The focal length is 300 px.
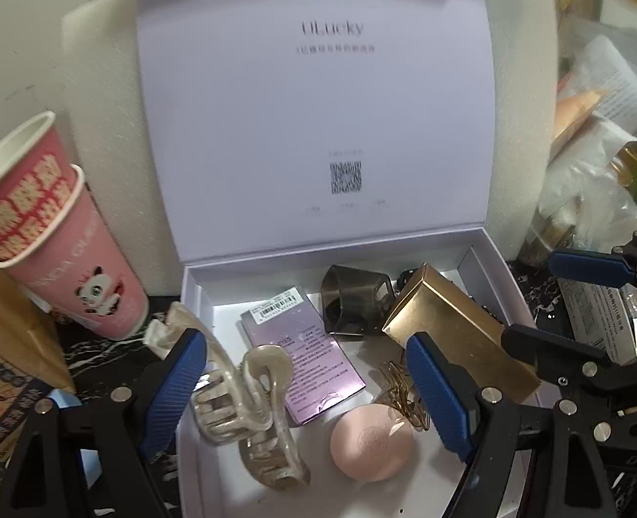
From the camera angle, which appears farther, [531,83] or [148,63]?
[531,83]

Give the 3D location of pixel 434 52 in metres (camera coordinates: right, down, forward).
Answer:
(0.073, -0.126, 0.142)

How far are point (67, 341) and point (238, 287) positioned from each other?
0.19 m

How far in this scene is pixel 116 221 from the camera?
0.18 meters

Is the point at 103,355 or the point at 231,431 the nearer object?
the point at 231,431

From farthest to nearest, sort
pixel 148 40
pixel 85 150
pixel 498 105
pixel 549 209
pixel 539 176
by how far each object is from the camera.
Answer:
pixel 549 209, pixel 539 176, pixel 498 105, pixel 85 150, pixel 148 40

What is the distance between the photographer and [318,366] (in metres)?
0.19

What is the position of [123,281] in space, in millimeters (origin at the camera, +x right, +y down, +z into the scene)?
(-144, 17, 187)

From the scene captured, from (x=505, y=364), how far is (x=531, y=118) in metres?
0.17

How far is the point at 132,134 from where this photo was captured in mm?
146

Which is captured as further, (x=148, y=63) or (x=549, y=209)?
(x=549, y=209)

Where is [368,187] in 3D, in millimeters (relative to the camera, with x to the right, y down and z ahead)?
(32, -44, 180)

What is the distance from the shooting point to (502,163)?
18.7 cm

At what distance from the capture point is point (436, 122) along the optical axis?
16.4 cm

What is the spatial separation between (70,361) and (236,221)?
216 mm

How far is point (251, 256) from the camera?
193 millimetres

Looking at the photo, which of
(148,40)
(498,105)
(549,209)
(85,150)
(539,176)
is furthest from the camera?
(549,209)

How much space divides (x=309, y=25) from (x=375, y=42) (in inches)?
1.53

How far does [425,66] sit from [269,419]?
0.22 meters

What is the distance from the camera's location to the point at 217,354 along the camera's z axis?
0.14m

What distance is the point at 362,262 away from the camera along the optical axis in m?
0.21

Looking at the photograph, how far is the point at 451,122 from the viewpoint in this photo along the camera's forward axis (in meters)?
0.17

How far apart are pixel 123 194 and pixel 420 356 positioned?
0.20 m
